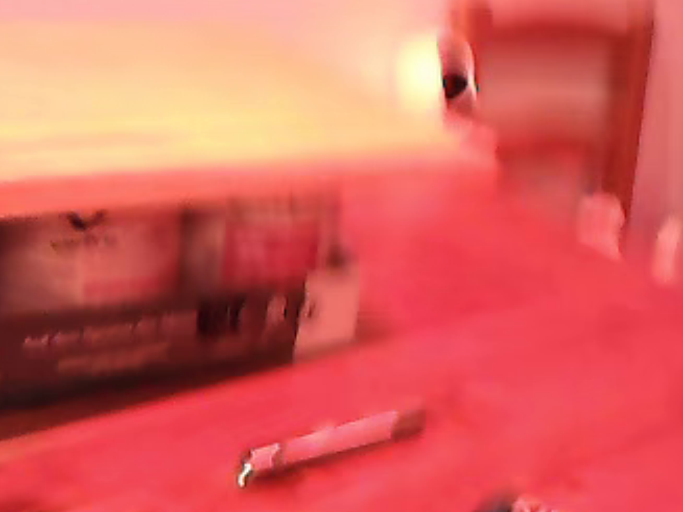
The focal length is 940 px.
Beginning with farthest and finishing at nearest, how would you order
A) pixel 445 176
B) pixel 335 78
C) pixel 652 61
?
pixel 652 61 → pixel 335 78 → pixel 445 176

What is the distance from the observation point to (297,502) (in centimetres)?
44.6

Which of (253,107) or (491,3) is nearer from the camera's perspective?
(253,107)

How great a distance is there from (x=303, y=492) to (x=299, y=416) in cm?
6.8

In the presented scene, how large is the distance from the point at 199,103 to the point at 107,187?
149mm

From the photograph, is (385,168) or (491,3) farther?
(491,3)

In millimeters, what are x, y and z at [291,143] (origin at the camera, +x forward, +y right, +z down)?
(515, -26, -60)

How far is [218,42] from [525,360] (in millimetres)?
323

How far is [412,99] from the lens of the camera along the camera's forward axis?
3.202 feet

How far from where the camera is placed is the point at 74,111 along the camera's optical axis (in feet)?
1.619

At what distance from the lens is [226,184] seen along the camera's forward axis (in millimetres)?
457

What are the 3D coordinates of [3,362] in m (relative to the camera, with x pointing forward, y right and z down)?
(0.466, -0.164, 0.052)

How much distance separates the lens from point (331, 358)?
585 millimetres

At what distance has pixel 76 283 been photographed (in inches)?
18.92

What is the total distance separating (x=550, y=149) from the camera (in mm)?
1151

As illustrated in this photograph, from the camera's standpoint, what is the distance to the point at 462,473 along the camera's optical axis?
1.608ft

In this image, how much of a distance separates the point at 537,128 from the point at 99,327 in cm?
75.2

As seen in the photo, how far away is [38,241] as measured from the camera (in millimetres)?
467

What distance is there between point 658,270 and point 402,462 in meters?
0.446

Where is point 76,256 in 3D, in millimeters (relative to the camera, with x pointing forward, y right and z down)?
(475, -130, 1)

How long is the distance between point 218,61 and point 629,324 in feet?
1.177

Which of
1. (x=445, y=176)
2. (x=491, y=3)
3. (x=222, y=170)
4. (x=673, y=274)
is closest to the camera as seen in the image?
(x=222, y=170)

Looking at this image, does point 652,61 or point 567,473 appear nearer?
point 567,473
